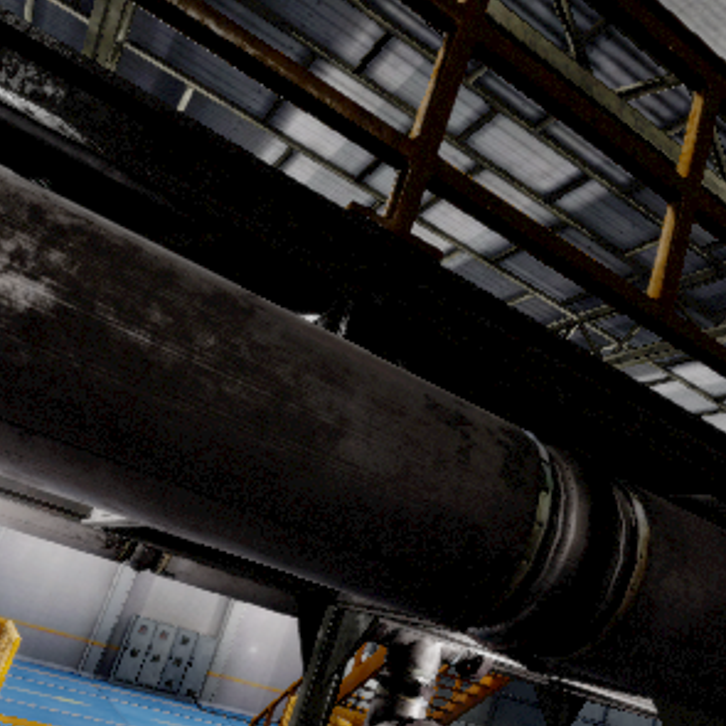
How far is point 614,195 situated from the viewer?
9.74 metres

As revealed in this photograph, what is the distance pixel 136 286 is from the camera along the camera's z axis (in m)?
1.36

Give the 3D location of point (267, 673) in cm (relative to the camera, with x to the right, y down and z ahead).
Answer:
(-333, 1108, 2724)

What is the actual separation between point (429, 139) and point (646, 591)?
139 centimetres

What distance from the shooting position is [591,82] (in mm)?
6883

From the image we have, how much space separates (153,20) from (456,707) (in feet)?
37.5

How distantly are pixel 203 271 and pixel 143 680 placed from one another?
1042 inches

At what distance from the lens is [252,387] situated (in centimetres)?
139

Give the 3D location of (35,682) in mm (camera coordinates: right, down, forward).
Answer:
(-8503, 8494, 20709)

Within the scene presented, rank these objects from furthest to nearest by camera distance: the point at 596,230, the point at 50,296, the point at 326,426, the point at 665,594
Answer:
the point at 596,230, the point at 665,594, the point at 326,426, the point at 50,296

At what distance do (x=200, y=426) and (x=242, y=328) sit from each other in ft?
0.64

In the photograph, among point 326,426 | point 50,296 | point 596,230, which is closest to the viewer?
point 50,296

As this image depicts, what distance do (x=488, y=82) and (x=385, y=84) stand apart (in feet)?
4.16

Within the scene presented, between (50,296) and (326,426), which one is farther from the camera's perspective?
(326,426)

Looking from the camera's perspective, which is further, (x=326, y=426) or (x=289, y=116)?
(x=289, y=116)

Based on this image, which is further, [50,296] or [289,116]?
[289,116]

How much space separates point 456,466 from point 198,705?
1026 inches

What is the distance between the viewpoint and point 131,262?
139 centimetres

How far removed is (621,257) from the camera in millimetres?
10722

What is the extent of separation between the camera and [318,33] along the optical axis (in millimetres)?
9062

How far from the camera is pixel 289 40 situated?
30.6 feet

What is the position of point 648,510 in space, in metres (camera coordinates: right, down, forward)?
(0.69, 0.36, 1.80)

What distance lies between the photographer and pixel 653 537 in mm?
1745
